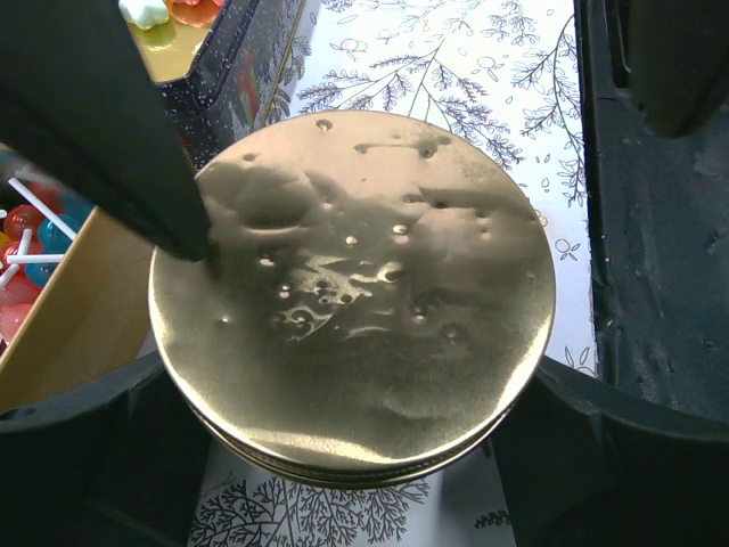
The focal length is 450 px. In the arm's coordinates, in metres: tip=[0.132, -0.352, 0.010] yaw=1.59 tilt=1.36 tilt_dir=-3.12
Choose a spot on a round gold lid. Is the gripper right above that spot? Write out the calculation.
Round gold lid: pixel (360, 327)
Going straight down, the gripper lands at: (351, 331)
Gap right in the picture ~ 0.002 m
Gap up in the picture ~ -0.023 m
Picture right, in the arm's axes = (cos(yaw), sin(yaw)) = (cos(1.59), sin(1.59)) = (-0.019, 1.000)
Picture up, in the arm's axes = (-sin(yaw), cos(yaw)) = (-1.000, -0.019)
Move = gap right * picture right + gap up * picture up = 0.002 * (-0.019, 1.000) + (-0.023) * (-1.000, -0.019) = (0.023, 0.002) m
New position = tip + move = (0.132, -0.352) + (0.023, 0.002) = (0.155, -0.350) m
Length of the move = sqrt(0.023**2 + 0.002**2) = 0.023 m
Lined up (within 0.02 m)? 0.023 >= 0.02, so no
